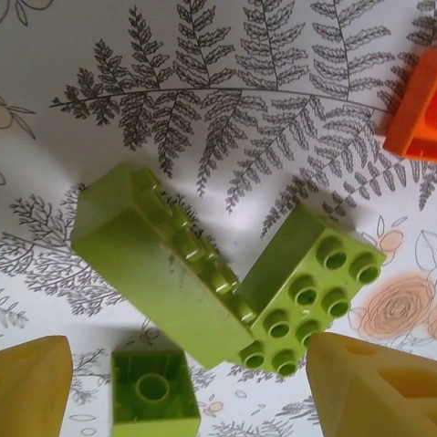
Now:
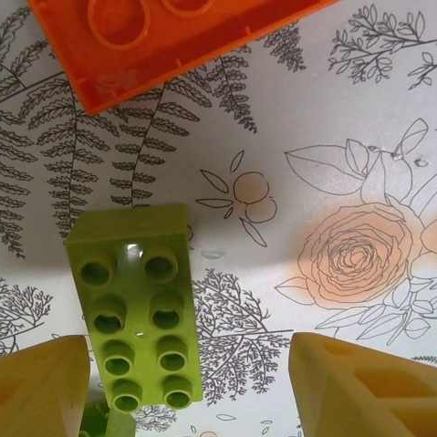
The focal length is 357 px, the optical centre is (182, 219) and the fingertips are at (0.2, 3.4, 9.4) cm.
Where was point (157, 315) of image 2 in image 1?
[337, 305]
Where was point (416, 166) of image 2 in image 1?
out of view
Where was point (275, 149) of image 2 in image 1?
[420, 225]
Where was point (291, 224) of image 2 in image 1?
[390, 273]
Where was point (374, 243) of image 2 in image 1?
[411, 305]
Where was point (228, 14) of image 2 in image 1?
out of view
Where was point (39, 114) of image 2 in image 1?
[337, 122]
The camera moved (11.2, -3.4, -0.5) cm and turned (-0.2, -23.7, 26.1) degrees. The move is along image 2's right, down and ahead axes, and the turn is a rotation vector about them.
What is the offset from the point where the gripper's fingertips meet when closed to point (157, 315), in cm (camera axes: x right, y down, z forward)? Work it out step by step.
Match in image 1: (337, 305)
Lens distortion: small
With the camera's turn undone = (337, 305) rotated by (0.2, 23.7, -26.1) degrees = (597, 188)
Disparity in x = 597 − 157 = 440 px
Pixels from centre = 597 − 182 = 415 px
Depth = (focal length × move right − pixels from centre × move ahead) / disparity = (357 × 11.2 − 415 × (-0.5)) / 440 = (3998.4 − (-207.5)) / 440 = 4205.9 / 440 = 9.6 cm
Right of the camera = (x − centre x) × depth / focal length = (157 − 182) × 9.6 / 357 = -0.7 cm
Down from the camera = (y − centre y) × depth / focal length = (315 − 219) × 9.6 / 357 = 2.6 cm
From the fingertips = (right, down, depth) − fingertips = (-0.7, 2.6, 9.6) − (0.2, 3.4, 9.4) = (-0.9, -0.8, 0.2) cm
Would closing now pinch that exact spot? maybe
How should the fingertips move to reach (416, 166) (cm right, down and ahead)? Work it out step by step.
Match in image 1: out of view, so can't triangulate
Depth by eye ≈ 10.3 cm
Right of the camera = (x − centre x) × depth / focal length = (416 − 182) × 10.3 / 357 = 6.8 cm
Down from the camera = (y − centre y) × depth / focal length = (166 − 219) × 10.3 / 357 = -1.5 cm
From the fingertips = (right, down, depth) − fingertips = (6.8, -1.5, 10.3) − (0.2, 3.4, 9.4) = (6.6, -4.9, 0.9) cm
Would closing now pinch that exact spot? no
